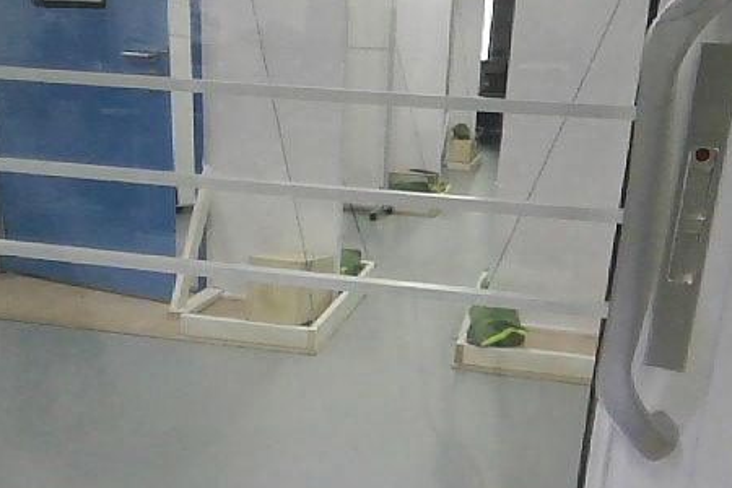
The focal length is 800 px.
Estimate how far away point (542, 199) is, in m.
0.567
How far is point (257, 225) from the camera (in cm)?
61.1
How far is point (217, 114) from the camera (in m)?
0.590
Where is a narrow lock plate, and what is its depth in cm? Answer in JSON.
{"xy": [685, 210], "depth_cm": 53.1}
